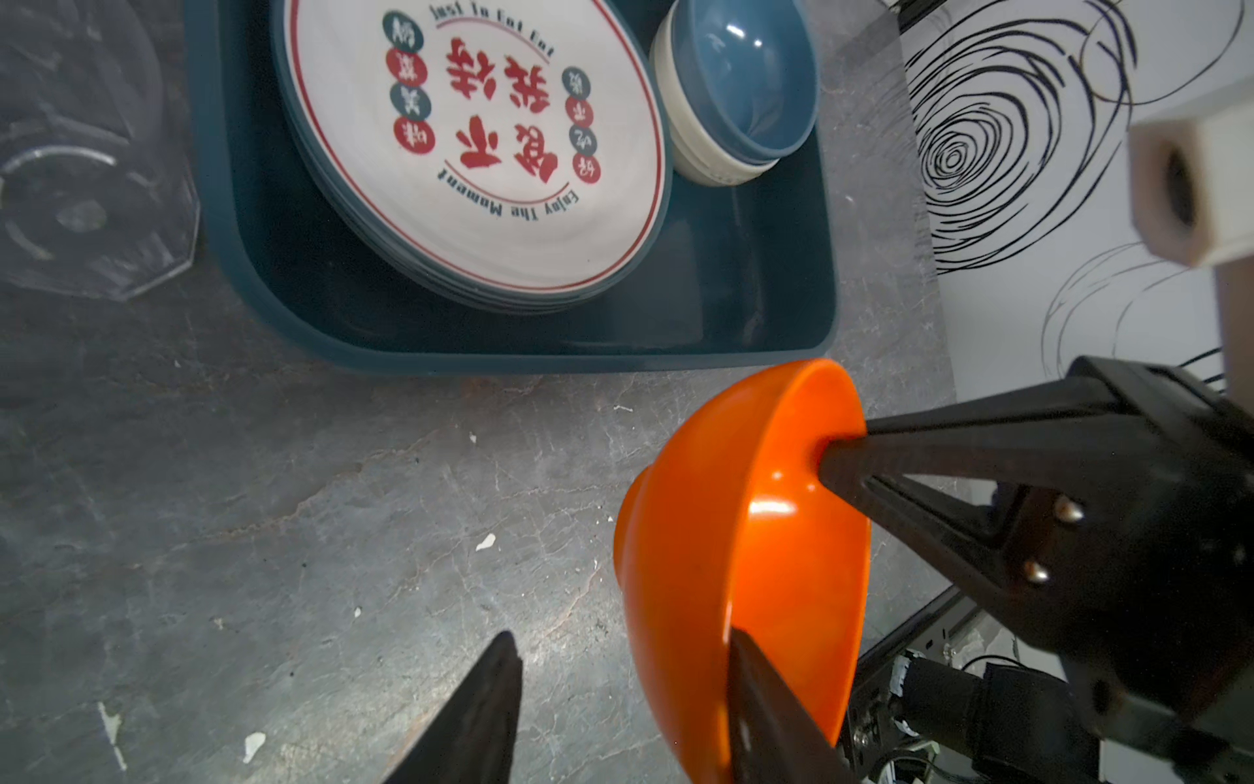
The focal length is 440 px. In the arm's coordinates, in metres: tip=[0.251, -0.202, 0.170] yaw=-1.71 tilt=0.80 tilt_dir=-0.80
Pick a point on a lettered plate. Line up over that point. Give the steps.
Lettered plate: at (477, 118)
Going straight down, the gripper lands at: (449, 542)
Error right in the image ~ -0.004 m
Error up in the image ~ 0.208 m
Image right, in the arm's axes = (cos(yaw), sin(yaw)) = (cos(-1.71), sin(-1.71)) = (-0.139, -0.990)
Image up, in the arm's axes = (-sin(yaw), cos(yaw)) = (0.990, -0.139)
Move = error right * image right + error up * image up = -0.004 * (-0.139, -0.990) + 0.208 * (0.990, -0.139) = (0.206, -0.025) m
Target = tip + move = (0.251, -0.202) + (0.206, -0.025) = (0.457, -0.227) m
Distance to move = sqrt(0.206**2 + (-0.025)**2) = 0.208 m
Already lined up (within 0.02 m)? 0.208 >= 0.02, so no
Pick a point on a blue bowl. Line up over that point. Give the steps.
Blue bowl: at (746, 63)
Going straight down, the gripper lands at: (449, 542)
Error right in the image ~ 0.171 m
Error up in the image ~ 0.302 m
Image right, in the arm's axes = (cos(yaw), sin(yaw)) = (cos(-1.71), sin(-1.71)) = (-0.139, -0.990)
Image up, in the arm's axes = (-sin(yaw), cos(yaw)) = (0.990, -0.139)
Move = error right * image right + error up * image up = 0.171 * (-0.139, -0.990) + 0.302 * (0.990, -0.139) = (0.275, -0.211) m
Target = tip + move = (0.251, -0.202) + (0.275, -0.211) = (0.526, -0.413) m
Distance to move = sqrt(0.275**2 + (-0.211)**2) = 0.347 m
Already lined up (within 0.02 m)? 0.347 >= 0.02, so no
